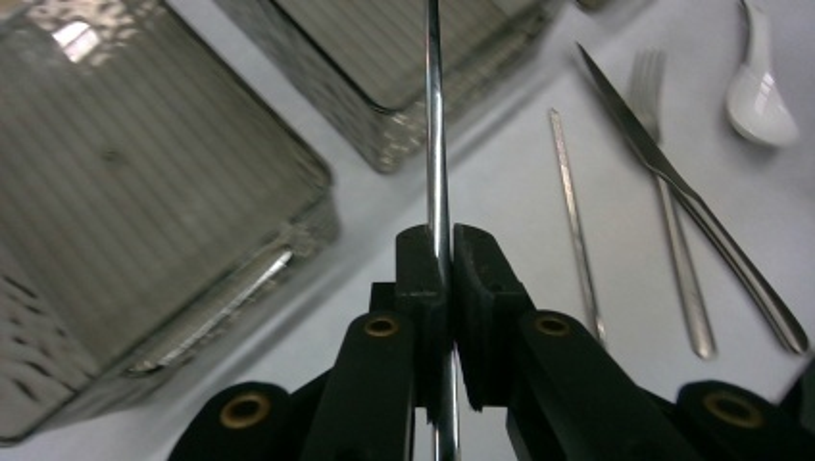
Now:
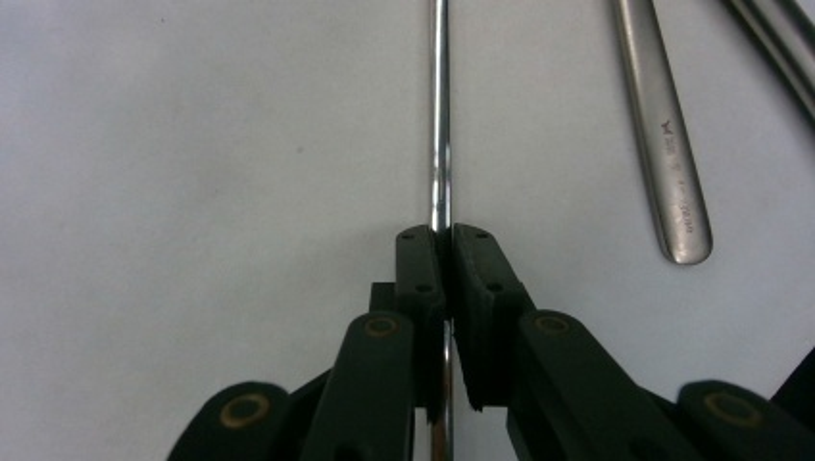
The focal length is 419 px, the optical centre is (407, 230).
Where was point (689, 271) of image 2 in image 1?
[706, 363]
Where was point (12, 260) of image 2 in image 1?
hidden
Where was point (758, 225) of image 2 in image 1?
[737, 347]
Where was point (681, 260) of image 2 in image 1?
[702, 356]
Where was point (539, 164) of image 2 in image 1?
[638, 301]
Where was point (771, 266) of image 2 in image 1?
[745, 367]
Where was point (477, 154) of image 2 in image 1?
[612, 293]
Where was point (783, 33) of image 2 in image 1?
[741, 265]
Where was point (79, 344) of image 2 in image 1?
hidden
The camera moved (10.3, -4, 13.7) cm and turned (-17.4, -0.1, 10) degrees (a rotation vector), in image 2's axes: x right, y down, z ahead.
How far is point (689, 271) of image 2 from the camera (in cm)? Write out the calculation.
In image 1: (706, 363)
Lens distortion: small
Corrected for the turn = (706, 363) rotated by (17.4, 0.1, -10) degrees = (705, 181)
Shift in y = 181 − 271 = -90 px
Pixels from centre = 181 − 230 = -49 px
Depth = (focal length × move down − pixels from centre × move ahead) / shift = (419 × (-4) − (-49) × 13.7) / (-90) = (-1676 − (-671.3)) / (-90) = -1004.7 / (-90) = 11.2 cm
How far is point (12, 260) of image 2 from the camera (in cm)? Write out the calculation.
In image 1: hidden, so can't triangulate
Estimated depth ≈ 10.7 cm
